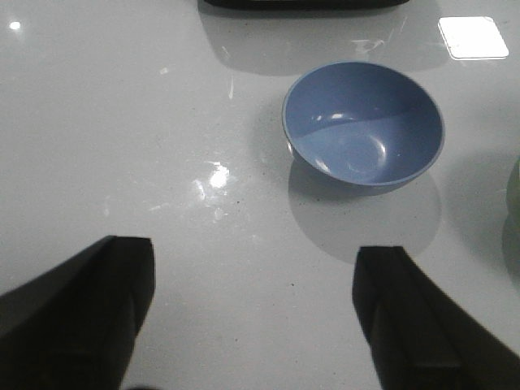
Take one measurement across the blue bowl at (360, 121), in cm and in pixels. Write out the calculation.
Physical span ~ 13.4 cm
Edges: (286, 96), (438, 152)
Apparent span = sqrt((438 - 286)**2 + (152 - 96)**2) = 162 px
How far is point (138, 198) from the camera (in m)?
0.354
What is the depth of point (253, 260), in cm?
32.6
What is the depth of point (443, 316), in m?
0.081
